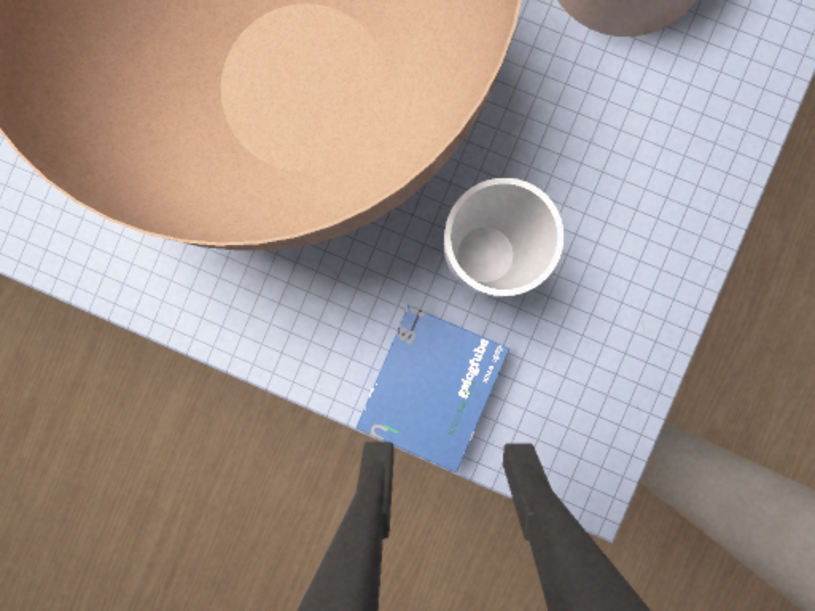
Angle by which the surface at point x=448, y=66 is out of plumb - 39 degrees
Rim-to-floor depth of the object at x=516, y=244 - 7cm
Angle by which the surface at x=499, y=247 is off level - 0 degrees
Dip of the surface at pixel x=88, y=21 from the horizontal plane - 65 degrees
